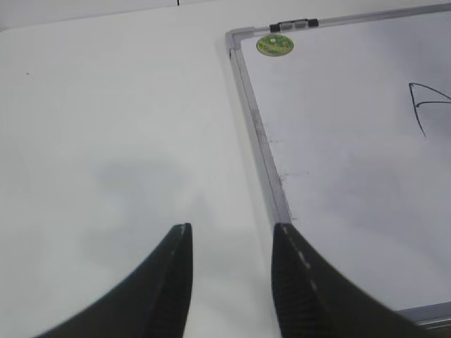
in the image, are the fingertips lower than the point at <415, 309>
nope

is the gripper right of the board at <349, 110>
nope

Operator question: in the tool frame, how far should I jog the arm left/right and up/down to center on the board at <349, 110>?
15.9 centimetres right, then 3.1 centimetres down

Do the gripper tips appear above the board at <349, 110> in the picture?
nope

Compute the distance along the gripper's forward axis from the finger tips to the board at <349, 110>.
approx. 35.2 centimetres

